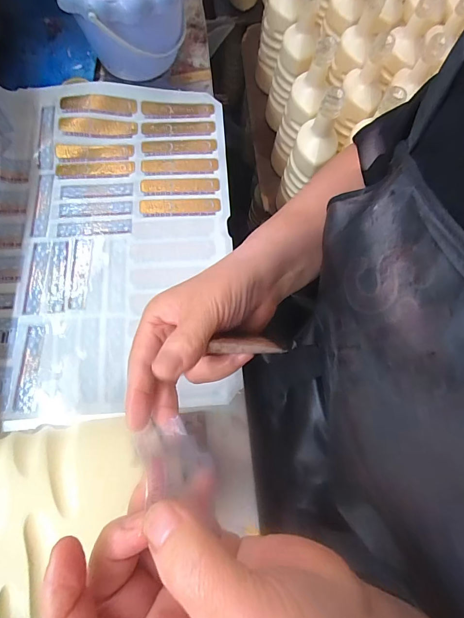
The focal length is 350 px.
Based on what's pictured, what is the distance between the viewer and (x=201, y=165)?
1.394 feet

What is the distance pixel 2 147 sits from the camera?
0.405 m

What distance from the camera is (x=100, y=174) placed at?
415mm

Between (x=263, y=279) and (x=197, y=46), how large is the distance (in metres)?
0.413

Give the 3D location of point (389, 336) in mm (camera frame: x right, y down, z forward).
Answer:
(93, 16, 209)

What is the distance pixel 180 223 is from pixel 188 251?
0.037 m

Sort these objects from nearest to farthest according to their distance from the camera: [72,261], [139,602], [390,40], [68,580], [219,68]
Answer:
[68,580], [139,602], [72,261], [390,40], [219,68]

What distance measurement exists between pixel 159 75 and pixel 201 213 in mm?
218

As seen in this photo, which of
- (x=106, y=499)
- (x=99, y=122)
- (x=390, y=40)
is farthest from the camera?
(x=390, y=40)

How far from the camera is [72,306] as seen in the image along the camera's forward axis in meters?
0.366

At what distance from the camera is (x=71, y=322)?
0.361 metres

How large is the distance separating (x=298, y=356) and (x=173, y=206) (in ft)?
0.725

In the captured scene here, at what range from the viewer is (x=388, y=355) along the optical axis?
0.686 ft

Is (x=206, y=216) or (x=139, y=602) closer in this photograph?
(x=139, y=602)

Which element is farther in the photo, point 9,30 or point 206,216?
point 9,30

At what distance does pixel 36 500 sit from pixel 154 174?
0.346 m

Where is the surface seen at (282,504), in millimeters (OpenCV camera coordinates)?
(51, 197, 362)

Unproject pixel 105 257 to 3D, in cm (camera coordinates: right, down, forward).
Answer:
(-13.9, -5.7, 38.3)

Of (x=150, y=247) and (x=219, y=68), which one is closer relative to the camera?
(x=150, y=247)

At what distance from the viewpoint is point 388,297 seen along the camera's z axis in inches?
8.36

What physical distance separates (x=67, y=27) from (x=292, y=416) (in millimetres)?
561

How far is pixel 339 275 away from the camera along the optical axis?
9.82 inches

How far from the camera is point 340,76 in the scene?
661mm
